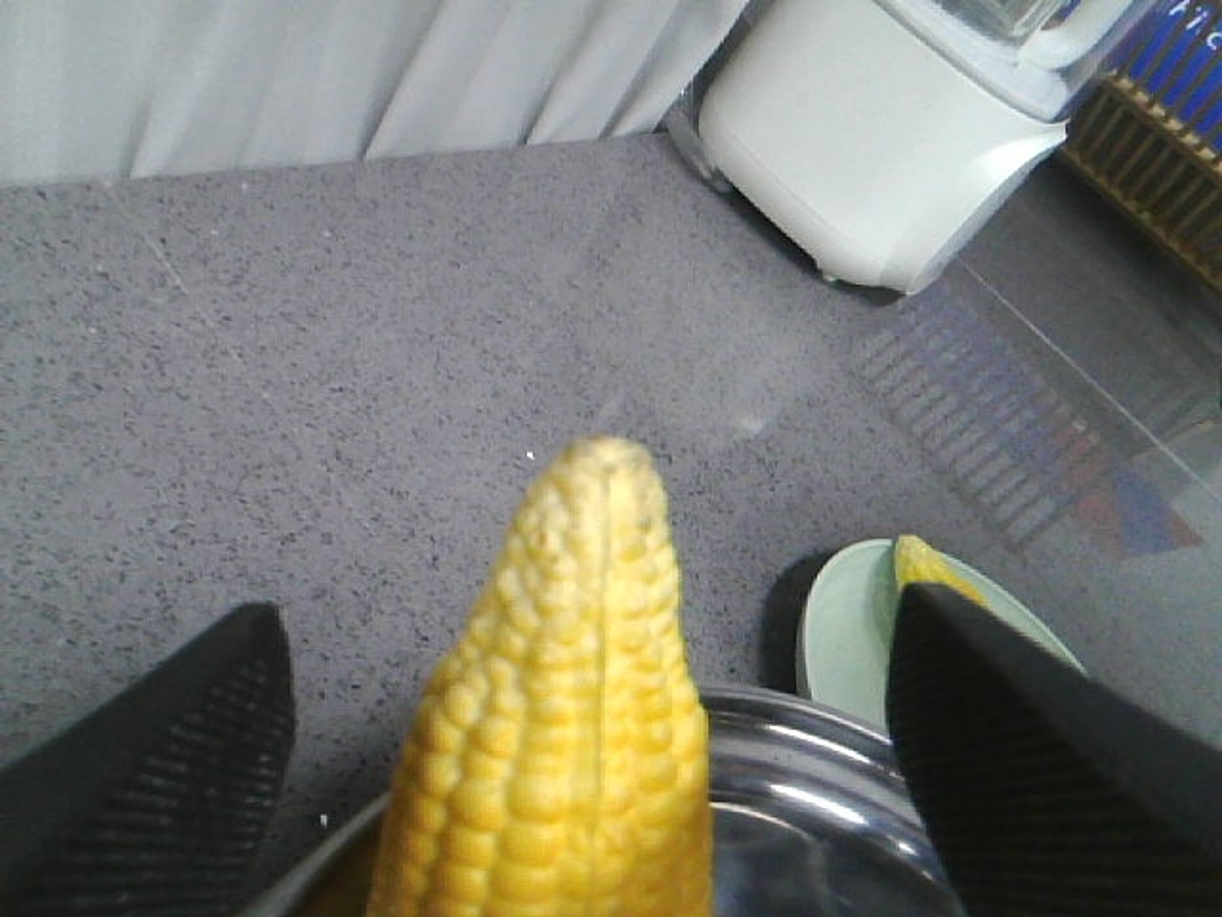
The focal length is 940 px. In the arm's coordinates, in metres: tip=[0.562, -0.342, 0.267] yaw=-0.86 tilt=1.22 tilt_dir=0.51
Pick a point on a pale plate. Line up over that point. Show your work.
Pale plate: at (846, 629)
Where the gripper would land: (592, 654)
Gap right in the picture ≈ 0.223 m
Gap up in the picture ≈ 0.166 m
Picture right, in the arm's axes = (cos(yaw), sin(yaw)) = (cos(-0.86), sin(-0.86)) = (0.652, -0.758)
Picture up, in the arm's axes = (-sin(yaw), cos(yaw)) = (0.758, 0.652)
Move = gap right * picture right + gap up * picture up = 0.223 * (0.652, -0.758) + 0.166 * (0.758, 0.652) = (0.271, -0.061) m
New position = tip + move = (0.562, -0.342) + (0.271, -0.061) = (0.833, -0.403) m
Length of the move = sqrt(0.271^2 + (-0.061)^2) = 0.278 m
Lined up before moving (within 0.02 m)? 0.278 >= 0.02, so no
